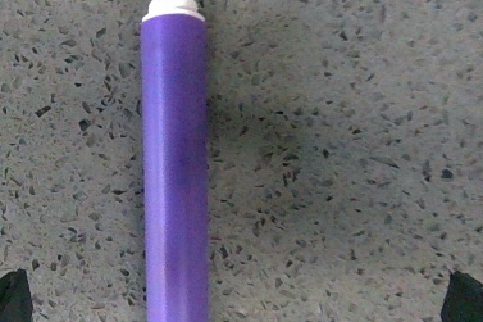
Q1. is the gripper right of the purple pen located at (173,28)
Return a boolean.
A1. True

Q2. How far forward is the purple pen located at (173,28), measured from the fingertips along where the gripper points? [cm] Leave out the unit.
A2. 4.1

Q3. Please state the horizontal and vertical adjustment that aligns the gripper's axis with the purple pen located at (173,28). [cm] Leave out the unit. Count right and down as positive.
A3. (-1.2, -4.2)

